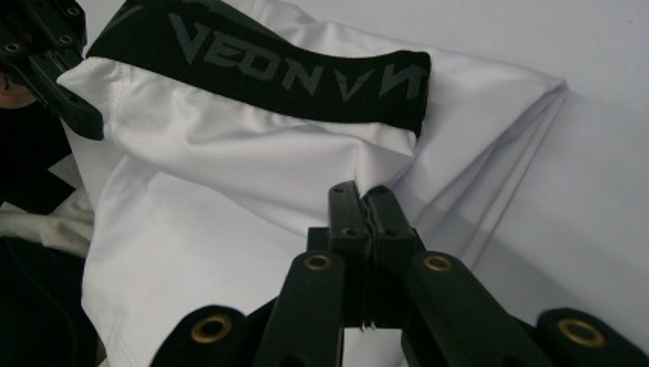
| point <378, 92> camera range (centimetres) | 13.0 |
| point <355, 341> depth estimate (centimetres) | 10.3 |
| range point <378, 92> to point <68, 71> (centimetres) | 14.8 |
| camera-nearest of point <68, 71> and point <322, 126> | point <322, 126> |
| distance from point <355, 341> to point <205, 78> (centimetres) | 11.4 |
